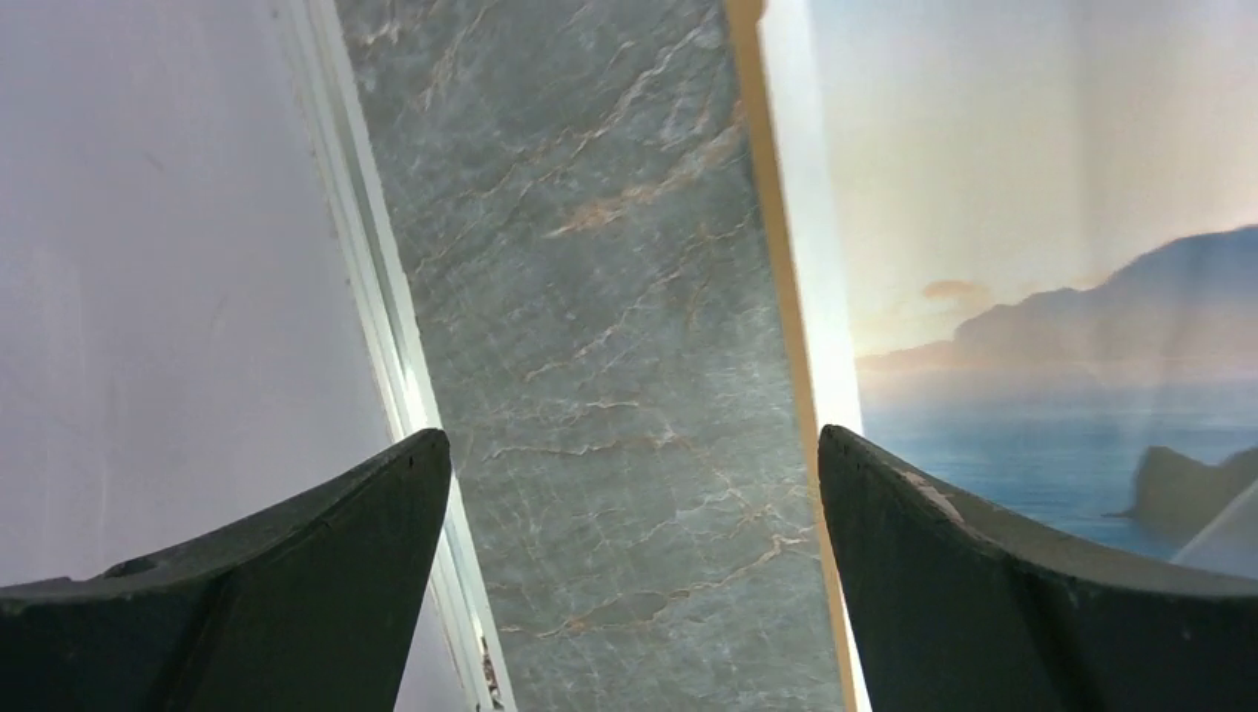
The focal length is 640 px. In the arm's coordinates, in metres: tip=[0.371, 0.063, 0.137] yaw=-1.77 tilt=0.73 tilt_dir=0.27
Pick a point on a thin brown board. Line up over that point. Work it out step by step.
Thin brown board: pixel (784, 275)
Spot straight below the gripper: (746, 333)
Error right in the picture ≈ 0.014 m
Error up in the picture ≈ 0.025 m
Picture right, in the arm's axes = (cos(yaw), sin(yaw)) = (cos(-1.77), sin(-1.77)) = (-0.198, -0.980)
Picture up, in the arm's axes = (-sin(yaw), cos(yaw)) = (0.980, -0.198)
Move = error right × picture right + error up × picture up = 0.014 × (-0.198, -0.980) + 0.025 × (0.980, -0.198) = (0.022, -0.019) m
Goal = tip + move = (0.371, 0.063) + (0.022, -0.019) = (0.393, 0.044) m
Length of the move = √(0.022² + (-0.019)²) = 0.029 m
Lined up to begin with (within 0.02 m)? 0.029 ≥ 0.02, so no
